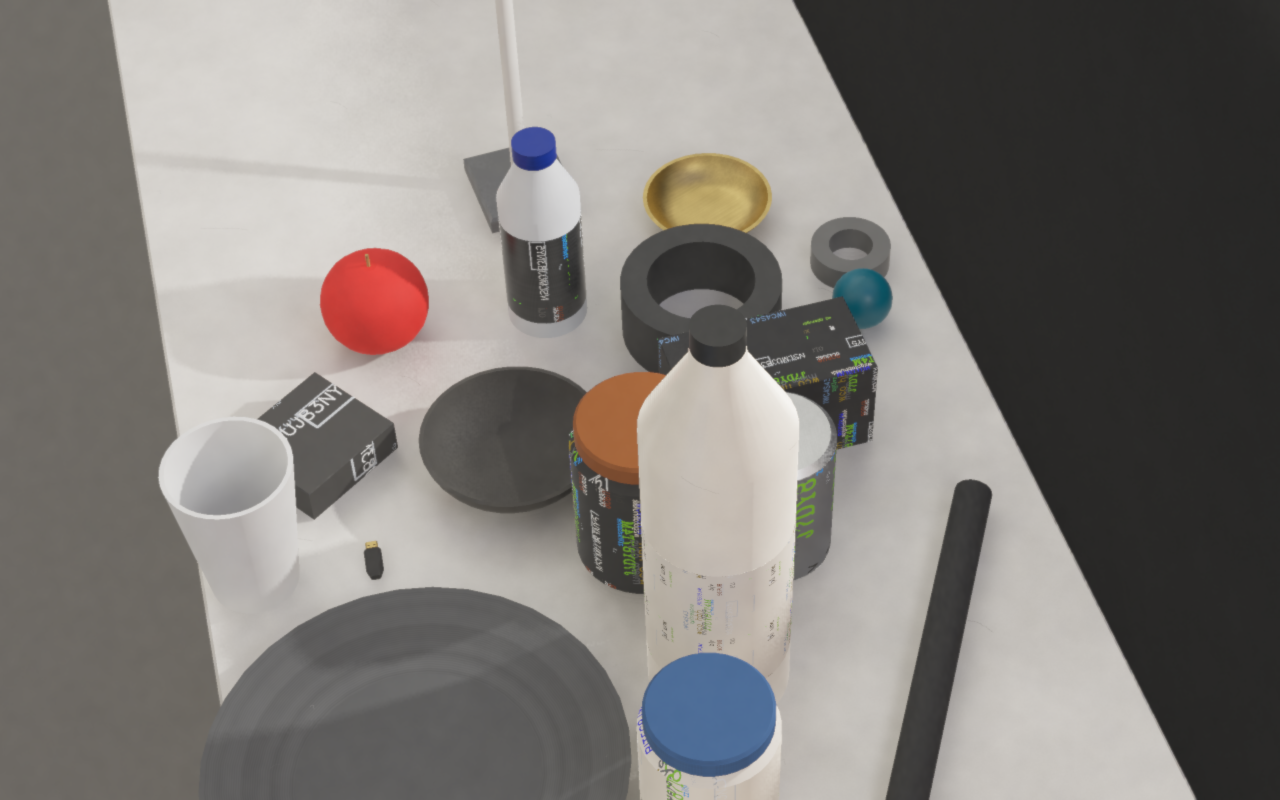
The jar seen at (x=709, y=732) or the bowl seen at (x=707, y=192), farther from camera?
the bowl
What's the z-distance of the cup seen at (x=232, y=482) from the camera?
1.38 m
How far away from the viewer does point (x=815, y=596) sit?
1.38 m
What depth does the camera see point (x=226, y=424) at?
1.34 m
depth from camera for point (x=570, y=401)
1.46 m
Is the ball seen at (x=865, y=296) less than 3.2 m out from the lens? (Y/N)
Y
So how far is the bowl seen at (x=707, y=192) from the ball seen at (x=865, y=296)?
0.18 m
